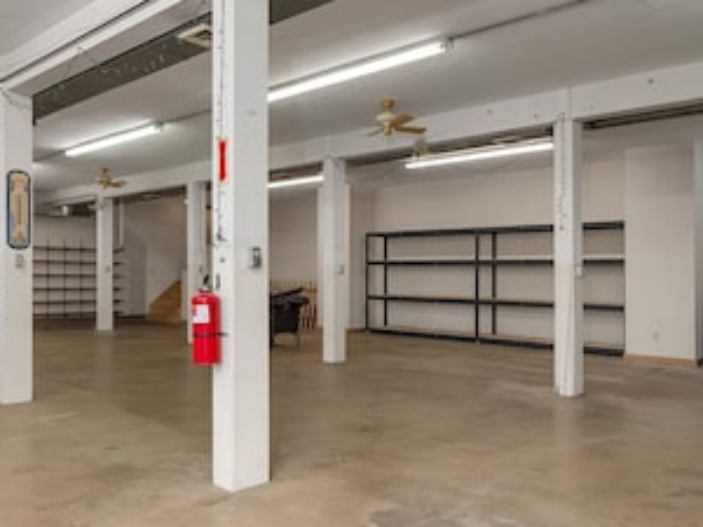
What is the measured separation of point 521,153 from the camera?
9.52m

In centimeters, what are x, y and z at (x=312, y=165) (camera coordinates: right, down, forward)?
(-61, -149, 968)

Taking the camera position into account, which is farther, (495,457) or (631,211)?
(631,211)

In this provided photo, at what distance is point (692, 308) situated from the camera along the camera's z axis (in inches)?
348

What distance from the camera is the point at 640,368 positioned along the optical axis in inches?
345

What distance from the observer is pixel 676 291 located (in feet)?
29.4

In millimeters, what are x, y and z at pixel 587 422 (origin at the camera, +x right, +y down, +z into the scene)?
(1905, 1292, 5529)

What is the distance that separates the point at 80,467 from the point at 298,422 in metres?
1.80

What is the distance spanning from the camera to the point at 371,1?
4425 mm

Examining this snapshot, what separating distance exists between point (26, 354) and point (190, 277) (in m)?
5.75

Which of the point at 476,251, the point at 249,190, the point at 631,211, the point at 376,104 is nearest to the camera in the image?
the point at 249,190

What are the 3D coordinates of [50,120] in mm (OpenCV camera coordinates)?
(-3755, -1782, 7746)

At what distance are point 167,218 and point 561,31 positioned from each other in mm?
13421

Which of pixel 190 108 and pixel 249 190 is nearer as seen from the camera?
pixel 249 190

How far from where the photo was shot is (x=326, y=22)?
4.79m

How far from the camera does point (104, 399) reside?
6127 mm

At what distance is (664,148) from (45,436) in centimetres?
833

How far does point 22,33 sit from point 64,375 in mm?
4024

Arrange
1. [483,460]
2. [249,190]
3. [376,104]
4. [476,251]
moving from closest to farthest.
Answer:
[249,190] → [483,460] → [376,104] → [476,251]

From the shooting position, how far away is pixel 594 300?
10625mm

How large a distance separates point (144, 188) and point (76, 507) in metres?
9.41

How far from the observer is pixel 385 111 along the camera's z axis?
22.7 feet
